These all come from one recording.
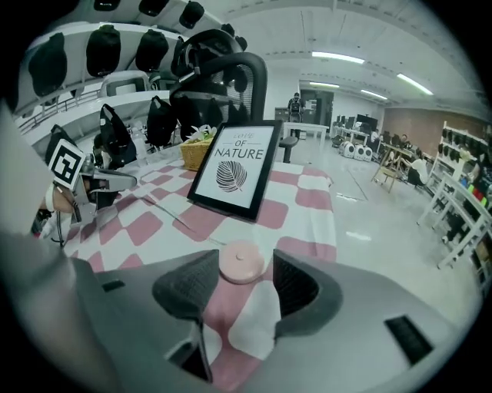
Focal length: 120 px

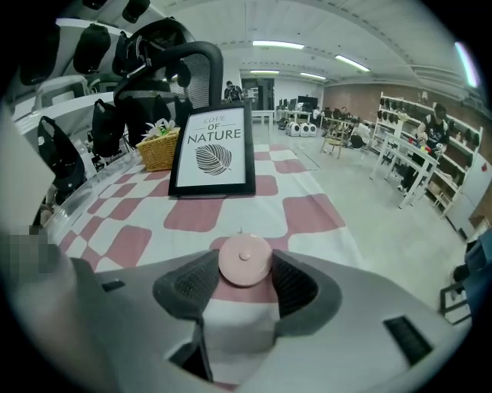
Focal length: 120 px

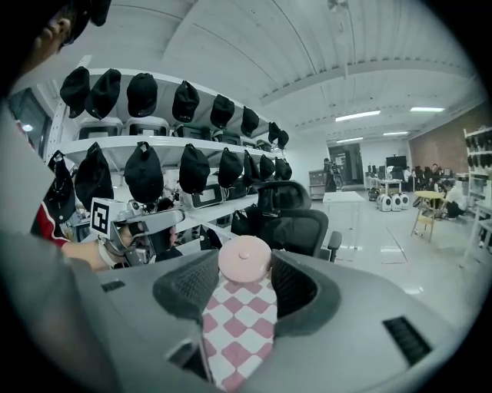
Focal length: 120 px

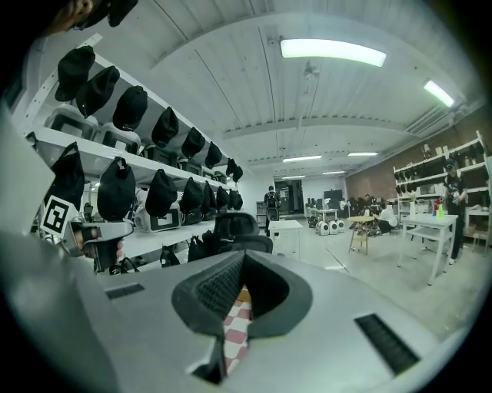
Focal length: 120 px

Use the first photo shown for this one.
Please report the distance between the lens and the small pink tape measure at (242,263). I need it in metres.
Looks like 0.105 m.

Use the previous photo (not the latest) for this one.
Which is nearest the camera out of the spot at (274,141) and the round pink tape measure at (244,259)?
The round pink tape measure at (244,259), I think.

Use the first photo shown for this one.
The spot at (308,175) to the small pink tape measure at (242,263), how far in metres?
~0.276 m

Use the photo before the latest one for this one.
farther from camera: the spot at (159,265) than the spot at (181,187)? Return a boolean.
False

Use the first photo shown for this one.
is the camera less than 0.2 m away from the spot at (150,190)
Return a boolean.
False

